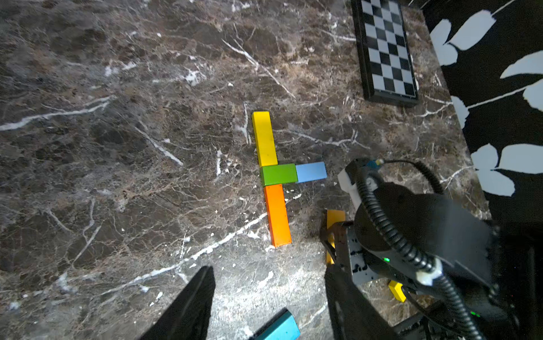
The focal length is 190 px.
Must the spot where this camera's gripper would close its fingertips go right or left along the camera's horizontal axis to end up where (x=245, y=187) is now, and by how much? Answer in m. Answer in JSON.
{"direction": "left", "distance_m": 0.035}

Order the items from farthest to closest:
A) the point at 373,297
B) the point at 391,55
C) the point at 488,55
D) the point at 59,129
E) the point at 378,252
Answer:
the point at 488,55 → the point at 391,55 → the point at 373,297 → the point at 59,129 → the point at 378,252

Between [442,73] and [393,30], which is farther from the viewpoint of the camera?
[442,73]

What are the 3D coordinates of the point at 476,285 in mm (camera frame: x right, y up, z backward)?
(142, -77, -129)

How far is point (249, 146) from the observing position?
328mm

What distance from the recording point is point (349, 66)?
1.461 feet

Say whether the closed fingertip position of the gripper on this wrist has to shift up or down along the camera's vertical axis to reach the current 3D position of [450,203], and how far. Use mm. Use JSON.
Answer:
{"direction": "up", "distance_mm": 27}

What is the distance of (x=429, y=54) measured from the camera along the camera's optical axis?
0.561 m

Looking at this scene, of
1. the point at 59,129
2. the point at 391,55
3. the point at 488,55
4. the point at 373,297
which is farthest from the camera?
the point at 488,55

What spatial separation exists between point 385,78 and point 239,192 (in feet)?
1.331

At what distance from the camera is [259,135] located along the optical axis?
1.059 feet

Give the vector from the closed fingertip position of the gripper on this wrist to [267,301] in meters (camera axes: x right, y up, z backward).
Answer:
(0.001, -0.142, -0.192)

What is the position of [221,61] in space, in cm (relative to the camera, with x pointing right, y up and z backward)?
(-8.3, 17.5, -34.4)

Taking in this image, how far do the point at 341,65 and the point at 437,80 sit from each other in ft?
1.110

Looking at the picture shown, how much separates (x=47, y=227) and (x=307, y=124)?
40.0 centimetres

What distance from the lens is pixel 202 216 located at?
0.929 feet

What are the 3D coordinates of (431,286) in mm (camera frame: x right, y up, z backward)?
(122, -84, -141)

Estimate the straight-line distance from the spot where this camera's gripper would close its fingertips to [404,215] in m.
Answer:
0.112

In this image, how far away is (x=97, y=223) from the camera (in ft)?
0.797

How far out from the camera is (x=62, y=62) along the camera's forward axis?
267 millimetres

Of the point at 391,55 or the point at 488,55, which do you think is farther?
the point at 488,55

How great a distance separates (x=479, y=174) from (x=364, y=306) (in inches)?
28.28

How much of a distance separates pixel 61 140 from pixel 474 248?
1.415 ft

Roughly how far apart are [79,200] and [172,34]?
0.274 meters

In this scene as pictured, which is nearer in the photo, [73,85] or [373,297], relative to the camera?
[73,85]

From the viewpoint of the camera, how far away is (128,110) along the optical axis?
11.02 inches

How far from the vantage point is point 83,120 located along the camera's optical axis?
26.0cm
